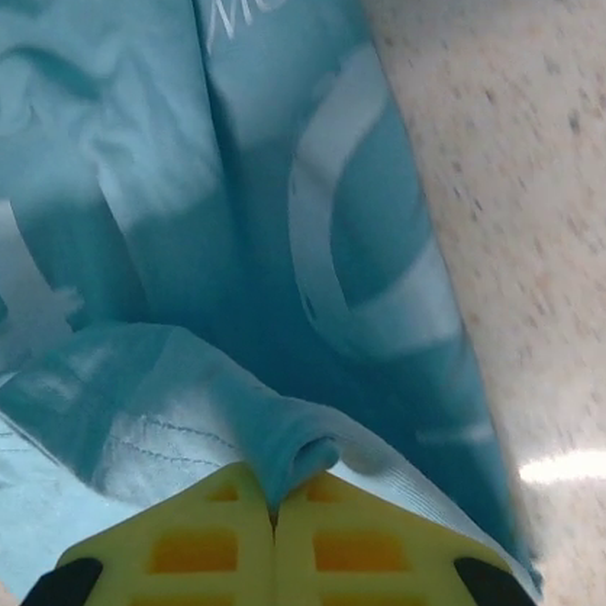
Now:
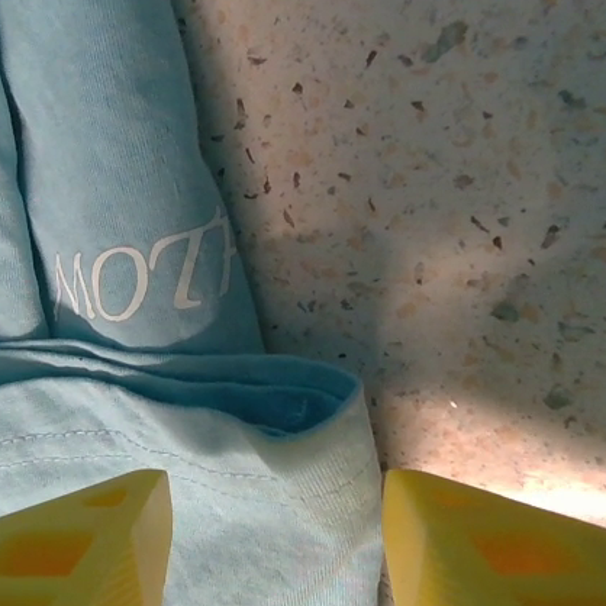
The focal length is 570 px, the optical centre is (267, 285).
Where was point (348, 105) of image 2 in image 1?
out of view
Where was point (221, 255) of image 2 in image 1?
out of view
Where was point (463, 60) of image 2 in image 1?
out of view
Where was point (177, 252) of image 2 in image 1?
out of view
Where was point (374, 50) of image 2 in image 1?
out of view
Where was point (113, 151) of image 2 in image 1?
out of view
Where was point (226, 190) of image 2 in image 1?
out of view
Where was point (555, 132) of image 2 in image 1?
out of view
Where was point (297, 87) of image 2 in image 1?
out of view
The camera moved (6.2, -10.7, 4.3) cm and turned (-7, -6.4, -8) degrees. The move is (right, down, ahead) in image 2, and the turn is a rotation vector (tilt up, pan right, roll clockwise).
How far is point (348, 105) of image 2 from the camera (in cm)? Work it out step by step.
Same point in image 1: out of view, so can't triangulate
Estimated depth ~ 9.6 cm
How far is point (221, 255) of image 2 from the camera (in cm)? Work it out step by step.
Same point in image 1: out of view, so can't triangulate
Estimated depth ~ 10.8 cm
